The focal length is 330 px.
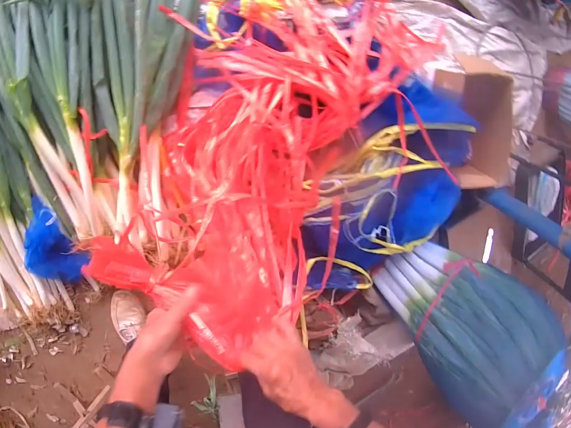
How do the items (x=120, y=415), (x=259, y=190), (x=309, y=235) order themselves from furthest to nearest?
(x=309, y=235), (x=259, y=190), (x=120, y=415)

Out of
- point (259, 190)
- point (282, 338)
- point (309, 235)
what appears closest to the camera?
point (282, 338)

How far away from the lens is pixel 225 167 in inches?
22.67

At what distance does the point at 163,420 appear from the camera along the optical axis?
0.305 metres

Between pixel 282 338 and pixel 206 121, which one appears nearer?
pixel 282 338

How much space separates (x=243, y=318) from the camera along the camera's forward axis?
0.475 m

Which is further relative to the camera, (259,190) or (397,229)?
(397,229)

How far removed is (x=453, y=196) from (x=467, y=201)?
0.230m

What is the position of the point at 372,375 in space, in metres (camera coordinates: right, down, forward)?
(0.383, 0.644, 1.218)

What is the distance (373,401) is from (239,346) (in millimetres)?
1167

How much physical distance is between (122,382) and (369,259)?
2.187 ft

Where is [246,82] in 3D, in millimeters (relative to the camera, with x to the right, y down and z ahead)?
(-62, -239, 561)

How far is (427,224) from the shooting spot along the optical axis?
782mm

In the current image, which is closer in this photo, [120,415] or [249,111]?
[120,415]

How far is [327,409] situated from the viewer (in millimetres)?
377

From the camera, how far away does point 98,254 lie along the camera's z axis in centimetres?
42.5

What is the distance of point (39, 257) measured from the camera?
61.0 cm

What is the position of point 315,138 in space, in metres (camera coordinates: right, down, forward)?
(0.060, -0.144, 0.623)

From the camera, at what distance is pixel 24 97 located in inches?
17.86

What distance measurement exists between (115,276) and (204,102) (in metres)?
0.428

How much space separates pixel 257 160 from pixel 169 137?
210 mm

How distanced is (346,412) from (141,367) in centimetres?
27.7

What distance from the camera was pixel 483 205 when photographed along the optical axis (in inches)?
37.47
